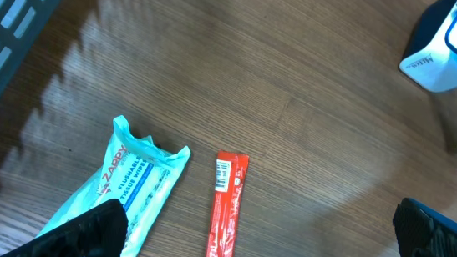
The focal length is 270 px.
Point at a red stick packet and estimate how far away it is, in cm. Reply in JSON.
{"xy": [232, 163], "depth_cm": 29.7}
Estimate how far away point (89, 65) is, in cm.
26.7
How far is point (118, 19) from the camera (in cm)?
27.9
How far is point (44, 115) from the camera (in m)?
0.25
